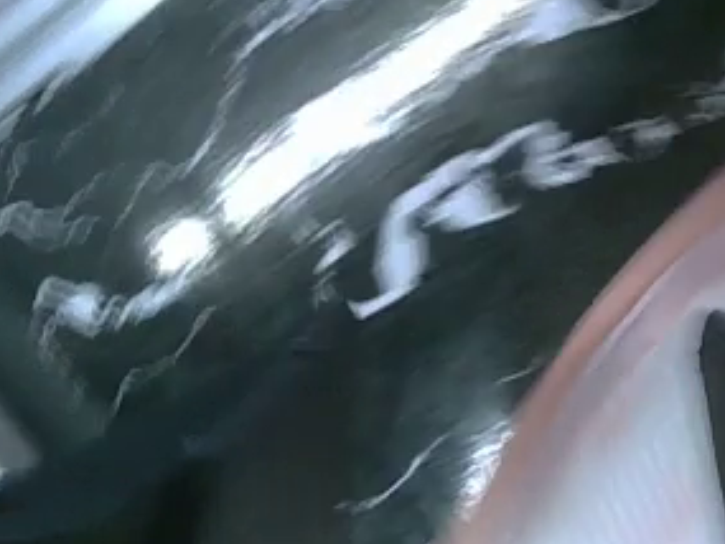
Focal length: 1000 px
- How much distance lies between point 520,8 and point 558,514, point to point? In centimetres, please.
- Approximately 15.9 centimeters
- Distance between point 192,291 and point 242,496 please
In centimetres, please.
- Approximately 23.7 centimeters
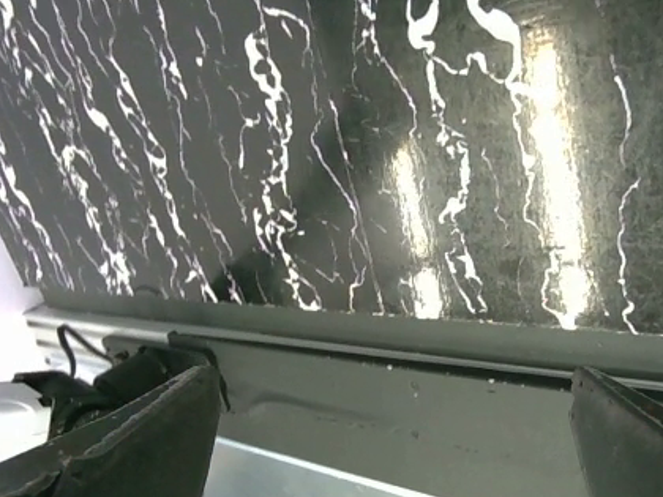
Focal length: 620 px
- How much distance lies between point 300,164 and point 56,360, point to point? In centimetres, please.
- Approximately 60.1 centimeters
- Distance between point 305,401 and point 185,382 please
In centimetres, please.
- Approximately 42.4 centimeters
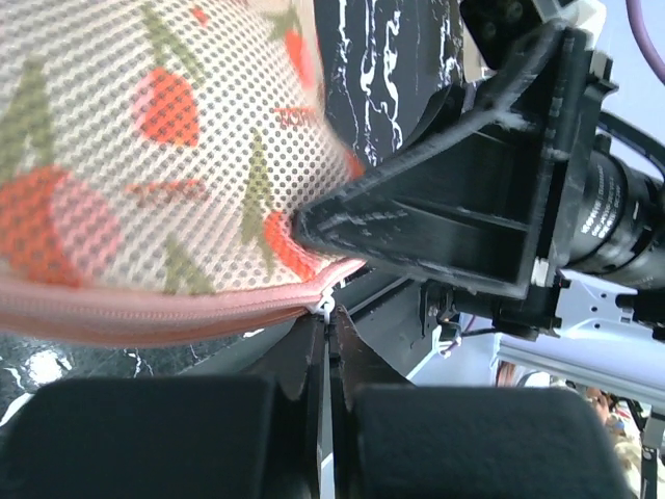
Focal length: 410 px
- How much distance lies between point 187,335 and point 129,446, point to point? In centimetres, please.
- Approximately 8.3 centimeters
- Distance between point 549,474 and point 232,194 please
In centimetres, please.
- Approximately 9.9 centimeters
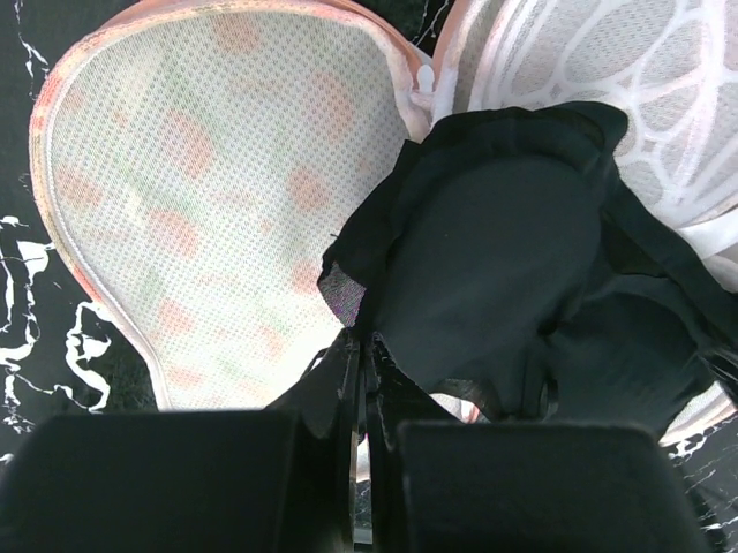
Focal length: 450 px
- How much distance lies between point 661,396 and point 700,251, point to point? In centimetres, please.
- Approximately 8.0 centimeters
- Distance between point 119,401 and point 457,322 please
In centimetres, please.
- Approximately 23.0 centimeters
